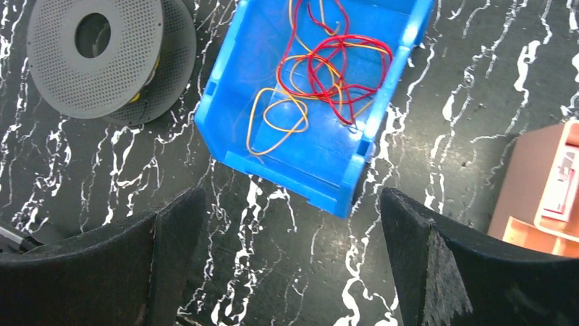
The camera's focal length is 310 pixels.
After a vertical flip (top swapped with bottom), which half of the image would the grey perforated plastic spool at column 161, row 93 be in, right or left?
=> left
After a horizontal flip of this frame, like a selfie preview, where would the grey perforated plastic spool appear: left or right?
=> right
